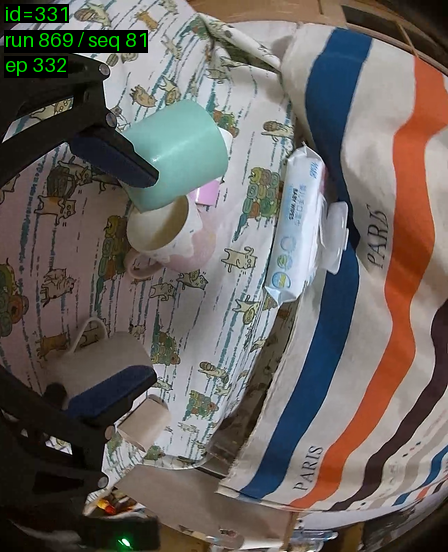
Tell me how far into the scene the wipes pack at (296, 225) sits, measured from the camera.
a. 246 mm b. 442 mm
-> a.
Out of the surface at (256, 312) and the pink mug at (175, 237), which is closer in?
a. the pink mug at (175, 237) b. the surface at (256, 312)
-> a.
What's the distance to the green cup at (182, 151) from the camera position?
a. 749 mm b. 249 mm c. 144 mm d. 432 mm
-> c.
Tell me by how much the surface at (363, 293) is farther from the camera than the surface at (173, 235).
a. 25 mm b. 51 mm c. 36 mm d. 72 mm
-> d.
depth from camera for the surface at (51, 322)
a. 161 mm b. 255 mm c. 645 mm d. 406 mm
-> a.
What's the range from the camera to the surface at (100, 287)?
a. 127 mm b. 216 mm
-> b.
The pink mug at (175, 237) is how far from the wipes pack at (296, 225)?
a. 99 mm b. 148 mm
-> b.
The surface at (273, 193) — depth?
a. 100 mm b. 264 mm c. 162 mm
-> b.
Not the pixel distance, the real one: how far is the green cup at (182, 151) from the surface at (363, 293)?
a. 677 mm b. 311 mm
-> b.
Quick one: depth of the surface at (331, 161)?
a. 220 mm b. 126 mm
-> a.
